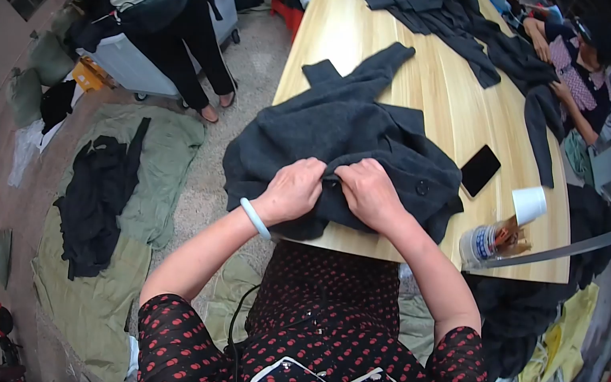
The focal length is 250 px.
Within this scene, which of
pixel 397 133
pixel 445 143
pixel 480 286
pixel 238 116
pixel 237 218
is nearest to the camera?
pixel 237 218

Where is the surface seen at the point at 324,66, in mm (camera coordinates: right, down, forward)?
(54, -319, 576)

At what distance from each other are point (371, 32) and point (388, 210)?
613 millimetres

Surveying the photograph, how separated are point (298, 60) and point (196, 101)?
2.752ft

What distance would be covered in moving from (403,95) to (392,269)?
0.440 meters

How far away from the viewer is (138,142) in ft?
4.350

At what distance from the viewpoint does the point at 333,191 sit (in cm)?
38.8

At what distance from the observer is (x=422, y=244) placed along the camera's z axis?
307mm

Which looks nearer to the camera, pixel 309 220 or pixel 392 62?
pixel 309 220

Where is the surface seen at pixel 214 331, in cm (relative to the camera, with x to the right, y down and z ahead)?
(-41.2, 64.5, 94.6)

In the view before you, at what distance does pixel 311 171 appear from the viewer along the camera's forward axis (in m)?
0.344

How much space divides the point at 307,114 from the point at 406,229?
258mm

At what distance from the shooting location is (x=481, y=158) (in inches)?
19.04

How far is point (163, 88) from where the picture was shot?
1177 mm

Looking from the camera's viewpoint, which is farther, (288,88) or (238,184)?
(288,88)

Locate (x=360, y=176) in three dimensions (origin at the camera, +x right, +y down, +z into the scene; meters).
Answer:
(0.076, -0.021, 0.332)

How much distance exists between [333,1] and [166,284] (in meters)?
0.947

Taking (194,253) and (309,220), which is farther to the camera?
(309,220)

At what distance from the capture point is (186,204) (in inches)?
47.71

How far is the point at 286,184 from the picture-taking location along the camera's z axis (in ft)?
1.104

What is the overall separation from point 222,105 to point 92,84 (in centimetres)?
162.3

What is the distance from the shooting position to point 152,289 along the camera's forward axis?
24.5cm

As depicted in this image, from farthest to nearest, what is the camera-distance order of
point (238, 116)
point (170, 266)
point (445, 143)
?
point (238, 116)
point (445, 143)
point (170, 266)
